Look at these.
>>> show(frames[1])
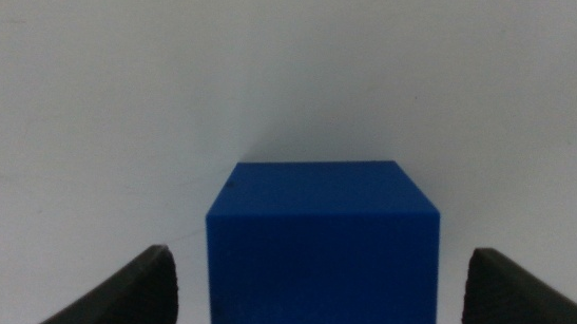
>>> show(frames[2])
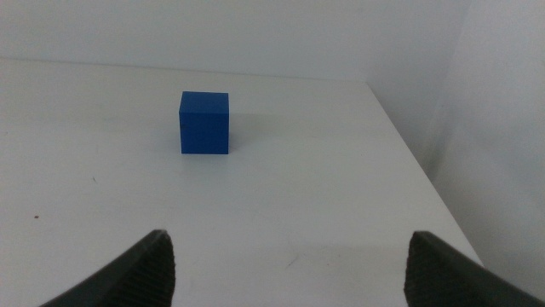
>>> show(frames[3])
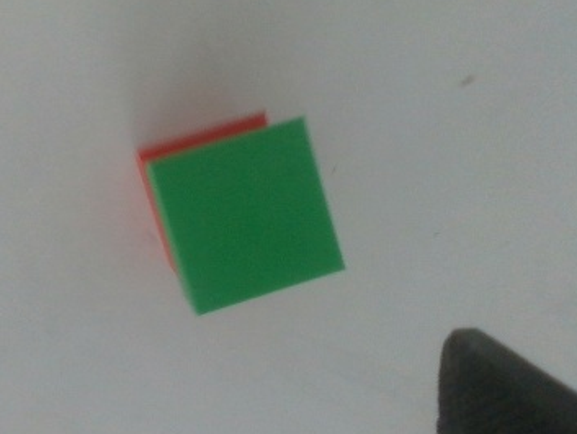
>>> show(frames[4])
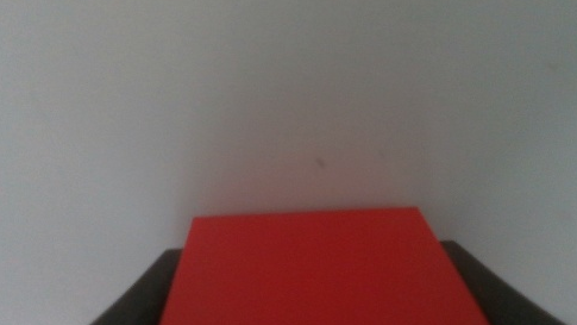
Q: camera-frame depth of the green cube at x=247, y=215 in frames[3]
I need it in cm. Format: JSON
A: {"estimate_cm": 22.5}
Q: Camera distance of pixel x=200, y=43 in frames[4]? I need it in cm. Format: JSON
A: {"estimate_cm": 10.6}
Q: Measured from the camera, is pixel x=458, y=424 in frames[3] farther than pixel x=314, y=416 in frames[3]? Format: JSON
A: {"estimate": false}
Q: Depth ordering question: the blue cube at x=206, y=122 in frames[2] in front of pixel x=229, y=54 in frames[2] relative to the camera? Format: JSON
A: {"estimate": true}
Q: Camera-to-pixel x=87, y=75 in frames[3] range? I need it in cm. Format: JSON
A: {"estimate_cm": 30.9}
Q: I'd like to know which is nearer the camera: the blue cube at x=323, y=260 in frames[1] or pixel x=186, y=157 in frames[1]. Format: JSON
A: {"estimate": "blue cube at x=323, y=260 in frames[1]"}
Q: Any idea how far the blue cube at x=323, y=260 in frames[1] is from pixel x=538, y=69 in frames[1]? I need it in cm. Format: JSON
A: {"estimate_cm": 9.8}
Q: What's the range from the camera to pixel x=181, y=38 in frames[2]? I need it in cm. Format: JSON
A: {"estimate_cm": 61.1}
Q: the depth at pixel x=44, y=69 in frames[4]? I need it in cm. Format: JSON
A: {"estimate_cm": 10.6}
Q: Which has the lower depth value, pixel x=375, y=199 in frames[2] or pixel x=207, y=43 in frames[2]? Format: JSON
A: {"estimate": "pixel x=375, y=199 in frames[2]"}
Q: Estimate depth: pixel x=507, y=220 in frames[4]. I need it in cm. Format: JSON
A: {"estimate_cm": 12.4}
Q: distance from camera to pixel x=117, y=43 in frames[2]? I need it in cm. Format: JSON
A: {"estimate_cm": 61.2}
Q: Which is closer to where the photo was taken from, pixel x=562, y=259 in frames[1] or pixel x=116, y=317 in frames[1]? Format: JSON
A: {"estimate": "pixel x=116, y=317 in frames[1]"}
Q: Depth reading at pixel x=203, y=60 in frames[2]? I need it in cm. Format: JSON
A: {"estimate_cm": 63.2}
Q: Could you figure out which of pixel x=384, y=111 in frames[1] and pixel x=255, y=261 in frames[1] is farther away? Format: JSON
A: {"estimate": "pixel x=384, y=111 in frames[1]"}
